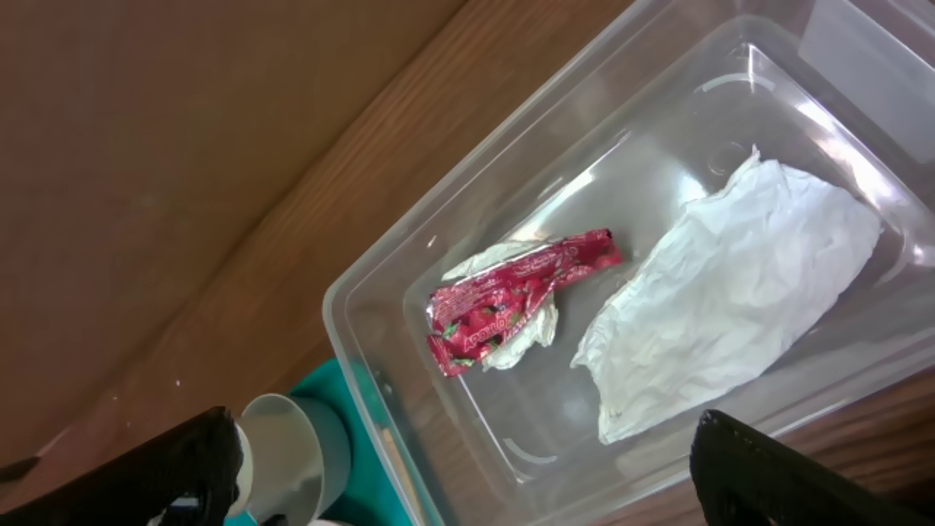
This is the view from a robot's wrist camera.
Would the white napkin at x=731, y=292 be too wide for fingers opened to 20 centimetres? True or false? false
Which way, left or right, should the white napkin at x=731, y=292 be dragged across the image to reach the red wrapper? left
